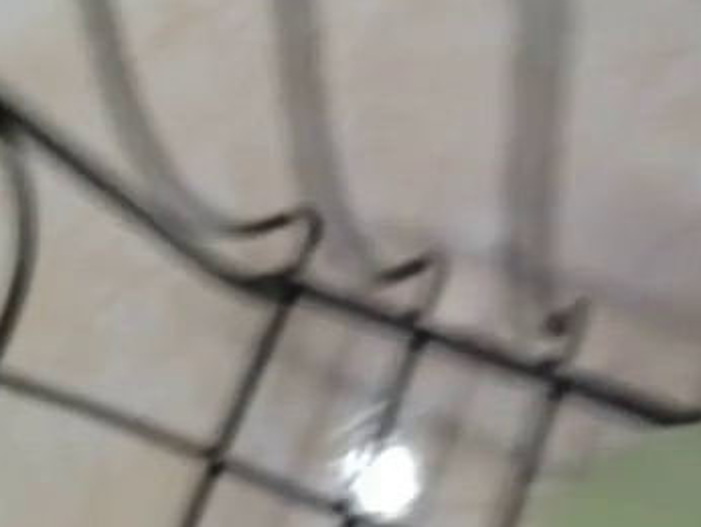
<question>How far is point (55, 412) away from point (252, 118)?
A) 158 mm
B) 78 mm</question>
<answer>B) 78 mm</answer>
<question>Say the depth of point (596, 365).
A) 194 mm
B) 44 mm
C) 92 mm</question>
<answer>A) 194 mm</answer>
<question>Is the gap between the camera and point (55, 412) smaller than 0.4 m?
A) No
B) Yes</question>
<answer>B) Yes</answer>
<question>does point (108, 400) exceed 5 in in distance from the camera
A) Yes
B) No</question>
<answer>A) Yes</answer>
